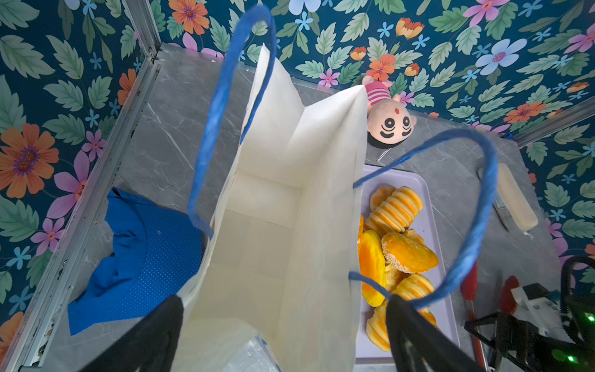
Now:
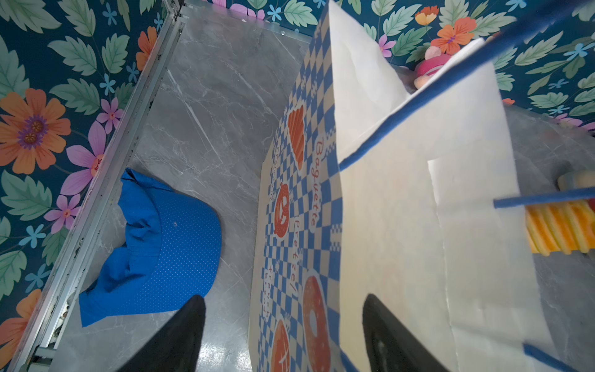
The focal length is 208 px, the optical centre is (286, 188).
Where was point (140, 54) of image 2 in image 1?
[121, 91]
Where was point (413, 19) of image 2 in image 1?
[349, 56]
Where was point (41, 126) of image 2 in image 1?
[33, 155]
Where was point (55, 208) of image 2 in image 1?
[41, 230]
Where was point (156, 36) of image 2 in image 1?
[135, 76]
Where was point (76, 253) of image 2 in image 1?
[60, 274]
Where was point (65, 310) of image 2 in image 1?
[50, 328]
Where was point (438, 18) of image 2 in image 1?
[367, 55]
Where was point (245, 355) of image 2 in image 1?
hidden
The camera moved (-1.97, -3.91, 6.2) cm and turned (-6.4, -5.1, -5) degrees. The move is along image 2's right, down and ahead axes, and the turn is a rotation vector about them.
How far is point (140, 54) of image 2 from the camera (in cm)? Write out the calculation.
Match in image 1: (121, 91)
Lens distortion: small, but non-square pixels can throw off triangulation
Depth by eye ≈ 43.3 cm
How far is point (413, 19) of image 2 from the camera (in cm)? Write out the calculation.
Match in image 1: (349, 56)
Lens distortion: small, but non-square pixels can throw off triangulation
Depth by eye ≈ 42.7 cm
